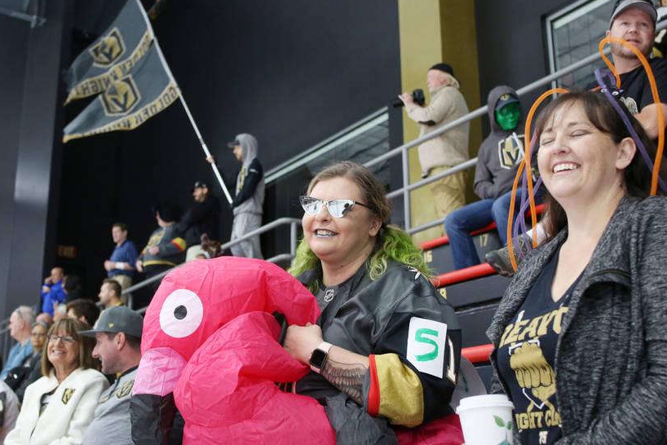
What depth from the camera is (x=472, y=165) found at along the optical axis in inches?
174

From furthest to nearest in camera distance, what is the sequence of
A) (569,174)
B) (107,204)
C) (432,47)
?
(107,204) → (432,47) → (569,174)

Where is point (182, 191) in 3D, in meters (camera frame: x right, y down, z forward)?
(-2.06, -0.43, 10.38)

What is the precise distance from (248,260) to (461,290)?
5.91ft

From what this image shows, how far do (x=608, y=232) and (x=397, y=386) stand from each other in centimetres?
53

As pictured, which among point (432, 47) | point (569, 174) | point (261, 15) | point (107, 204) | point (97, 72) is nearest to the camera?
point (569, 174)

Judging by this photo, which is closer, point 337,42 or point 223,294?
point 223,294

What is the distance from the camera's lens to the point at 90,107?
7.54 m

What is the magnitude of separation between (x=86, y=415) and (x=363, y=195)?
5.44 feet

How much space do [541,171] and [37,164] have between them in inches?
372

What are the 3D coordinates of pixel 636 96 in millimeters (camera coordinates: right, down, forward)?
(1022, -425, 2646)

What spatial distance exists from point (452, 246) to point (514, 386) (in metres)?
2.51

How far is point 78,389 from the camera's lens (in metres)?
3.02

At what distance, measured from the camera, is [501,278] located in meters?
3.08

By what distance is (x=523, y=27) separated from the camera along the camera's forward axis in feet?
19.6

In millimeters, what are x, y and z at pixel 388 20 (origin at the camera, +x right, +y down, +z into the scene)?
(502, -1849, 7092)

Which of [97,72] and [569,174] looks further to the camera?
[97,72]

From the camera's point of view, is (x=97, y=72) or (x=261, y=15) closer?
(x=97, y=72)

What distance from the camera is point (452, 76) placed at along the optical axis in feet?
16.6

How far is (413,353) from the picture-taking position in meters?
1.59

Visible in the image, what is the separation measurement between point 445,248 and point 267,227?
4.85 ft

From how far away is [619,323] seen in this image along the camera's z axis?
114 cm

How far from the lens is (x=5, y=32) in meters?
11.4
